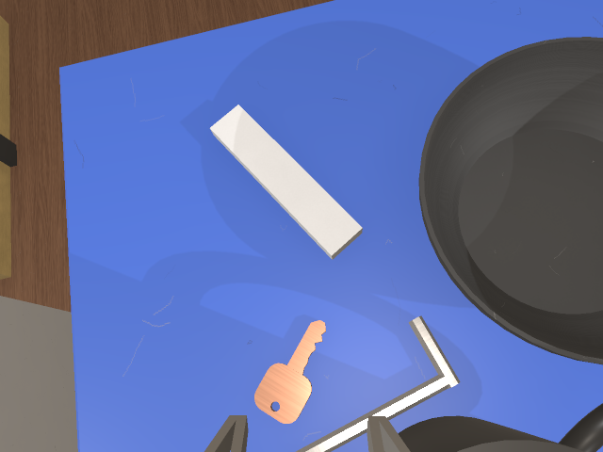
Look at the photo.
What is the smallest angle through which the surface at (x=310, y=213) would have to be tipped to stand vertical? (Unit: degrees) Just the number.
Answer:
90
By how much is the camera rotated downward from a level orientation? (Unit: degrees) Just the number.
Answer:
72
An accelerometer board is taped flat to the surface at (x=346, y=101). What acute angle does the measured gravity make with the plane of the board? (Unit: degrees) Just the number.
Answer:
90
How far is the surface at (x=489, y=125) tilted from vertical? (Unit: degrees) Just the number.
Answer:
41
